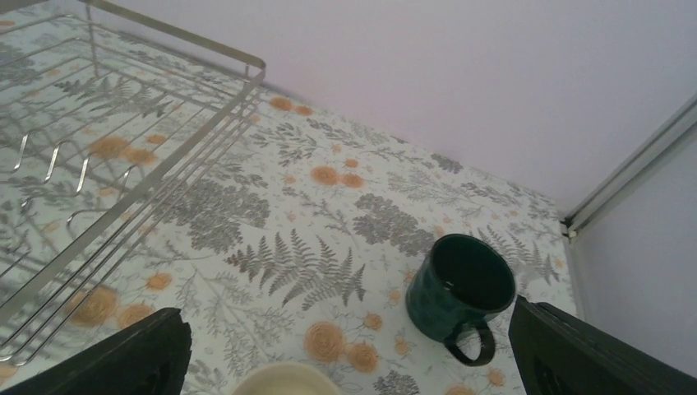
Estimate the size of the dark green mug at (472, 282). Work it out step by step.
Physical size ~ 11.1 cm
Edges: (439, 341), (492, 249)
Size in the image = sqrt((492 - 439)**2 + (341 - 249)**2) = 106 px
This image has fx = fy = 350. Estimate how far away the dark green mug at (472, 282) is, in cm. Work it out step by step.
Depth = focal length * physical size / size in the image = 350 * 11.1 / 106 = 36.7 cm
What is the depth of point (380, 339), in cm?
36.1
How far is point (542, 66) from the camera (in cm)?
47.6
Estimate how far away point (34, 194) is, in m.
0.376
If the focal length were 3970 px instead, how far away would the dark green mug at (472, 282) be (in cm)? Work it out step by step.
Depth = focal length * physical size / size in the image = 3970 * 11.1 / 106 = 415.7 cm
